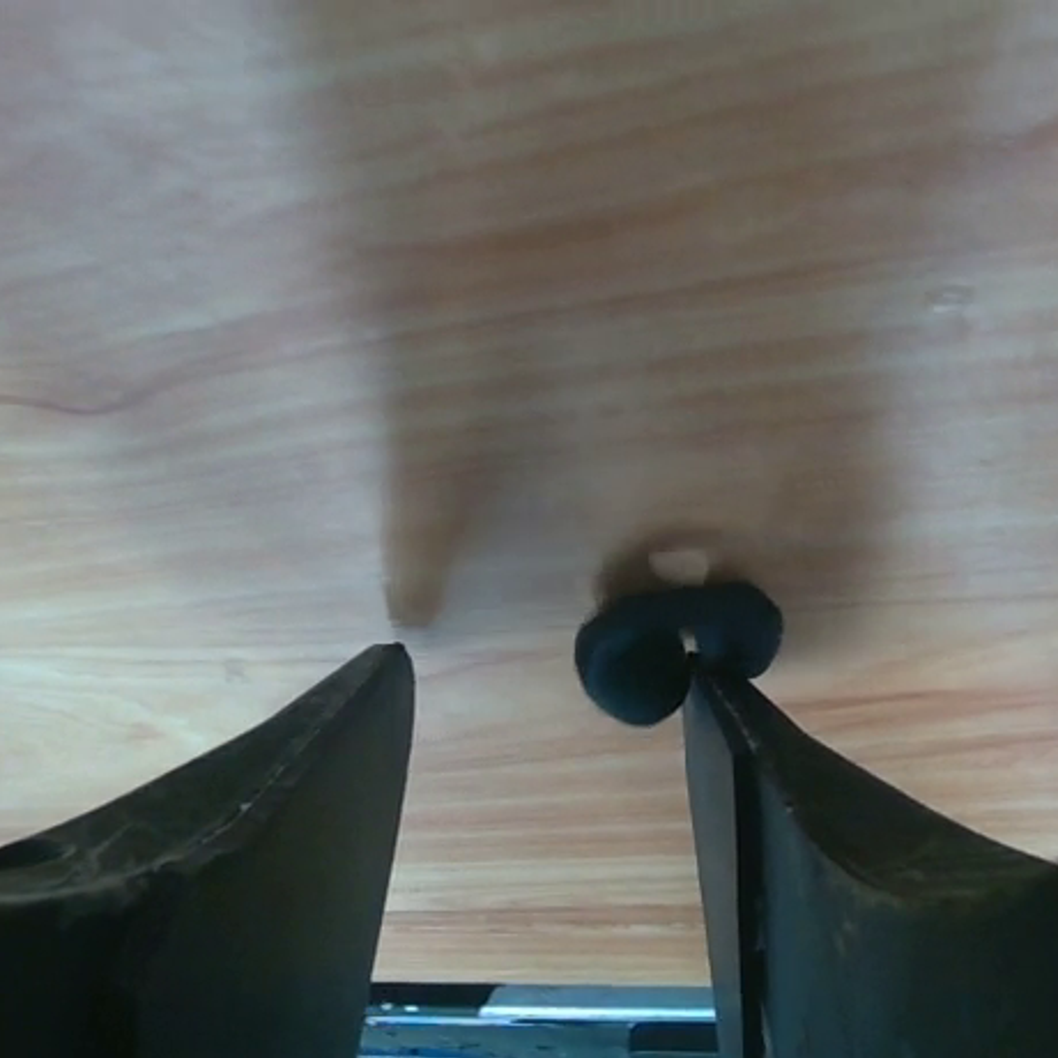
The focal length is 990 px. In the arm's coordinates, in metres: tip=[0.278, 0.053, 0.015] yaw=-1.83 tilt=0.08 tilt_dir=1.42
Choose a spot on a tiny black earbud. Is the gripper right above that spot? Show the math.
Tiny black earbud: pixel (672, 642)
Going straight down, the gripper lands at: (546, 646)
Gap right in the picture ≈ 0.019 m
Gap up in the picture ≈ 0.011 m
Picture right, in the arm's axes = (cos(yaw), sin(yaw)) = (cos(-1.83), sin(-1.83)) = (-0.256, -0.967)
Picture up, in the arm's axes = (-sin(yaw), cos(yaw)) = (0.967, -0.256)
Move = gap right × picture right + gap up × picture up = 0.019 × (-0.256, -0.967) + 0.011 × (0.967, -0.256) = (0.006, -0.021) m
New position = tip + move = (0.278, 0.053) + (0.006, -0.021) = (0.284, 0.032) m
Length of the move = √(0.006² + (-0.021)²) = 0.022 m
Lined up (within 0.02 m)? 0.022 ≥ 0.02, so no
